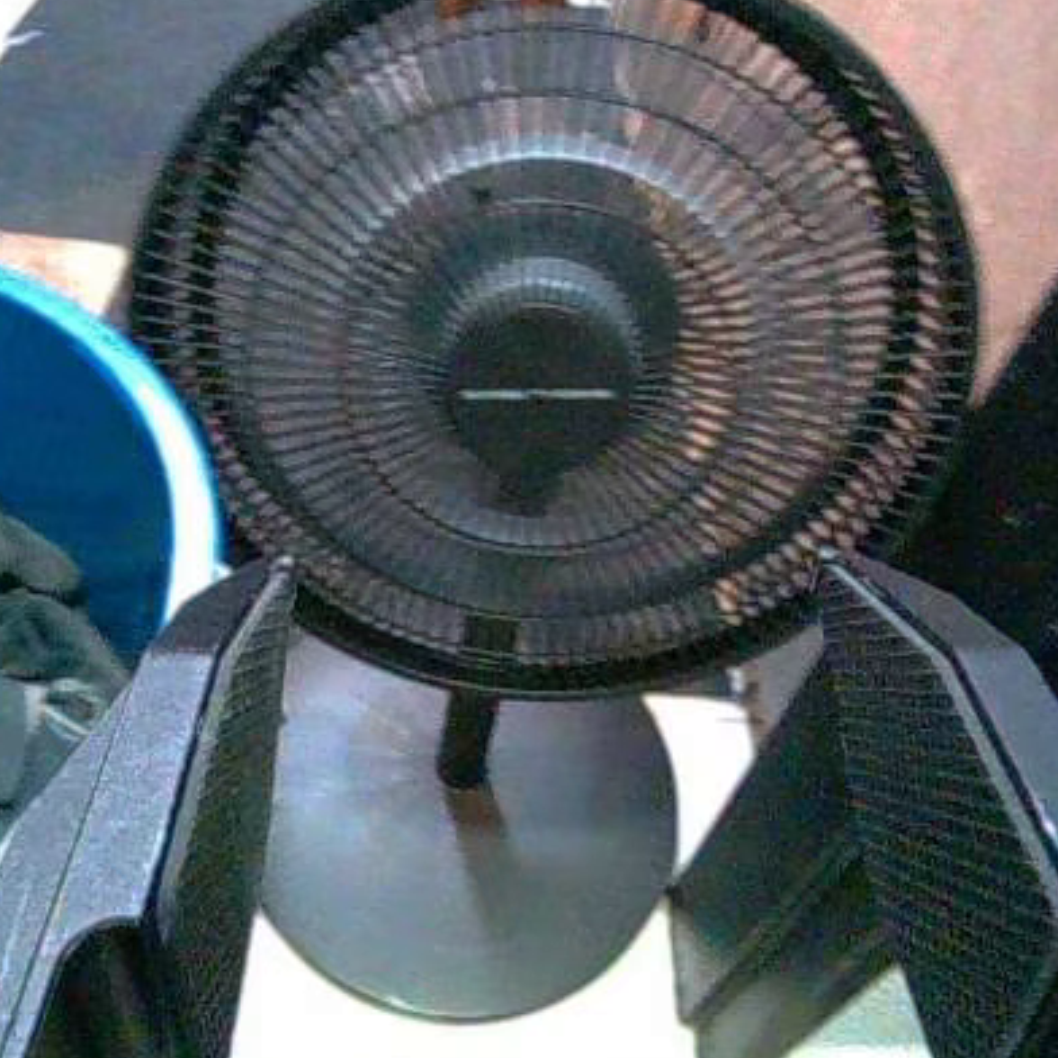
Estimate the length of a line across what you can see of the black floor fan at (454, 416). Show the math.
True size ≈ 33.1 cm
Opposite edges: (150, 215), (785, 636)
Size in the image = √((785 - 150)² + (636 - 215)²) = 762 px
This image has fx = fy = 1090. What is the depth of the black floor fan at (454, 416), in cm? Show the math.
Distance from the camera = focal length × true size / size in the image = 1090 × 33.1 / 762 = 47.3 cm
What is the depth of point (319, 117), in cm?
41.2
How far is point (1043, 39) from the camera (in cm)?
52.2
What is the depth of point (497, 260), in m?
0.43
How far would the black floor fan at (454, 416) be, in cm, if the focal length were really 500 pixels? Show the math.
Distance from the camera = focal length × true size / size in the image = 500 × 33.1 / 762 = 21.7 cm
